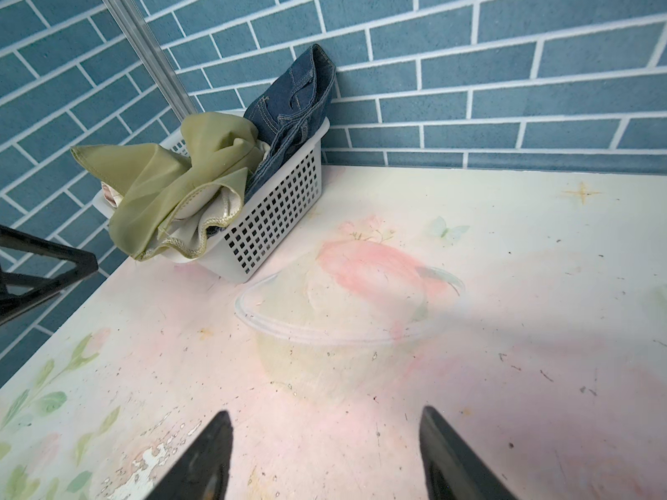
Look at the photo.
camera range to the white basket near column 282, row 211 (centimeters):
38
farther object (the surface at column 195, row 477 | the surface at column 423, row 403):
surface at column 423, row 403
sensor-to-surface at column 467, row 301 distance (centimeters):
29
the surface at column 16, row 139 distance from lens (centimeters):
42
distance from camera to the surface at column 265, row 205 (centimeters):
34
